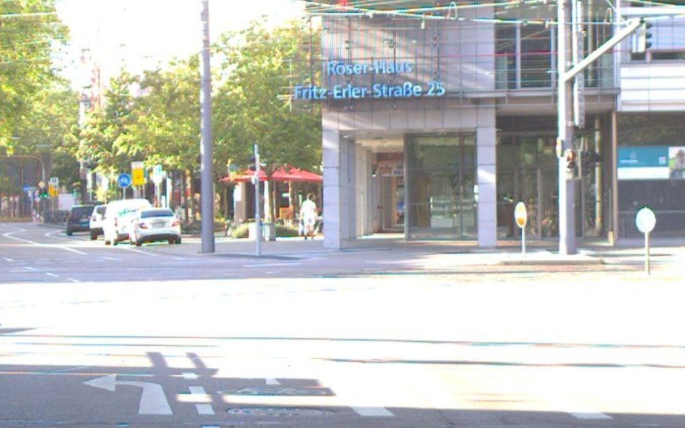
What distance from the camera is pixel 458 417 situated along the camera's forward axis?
2009 cm

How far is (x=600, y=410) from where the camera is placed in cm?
2074

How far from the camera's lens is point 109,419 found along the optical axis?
63.7 ft

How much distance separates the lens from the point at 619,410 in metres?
20.7

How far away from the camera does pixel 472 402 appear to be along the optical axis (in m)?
21.5

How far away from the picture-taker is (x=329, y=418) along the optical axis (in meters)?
19.6

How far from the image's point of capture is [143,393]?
72.2ft

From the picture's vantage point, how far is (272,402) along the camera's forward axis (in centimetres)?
2127
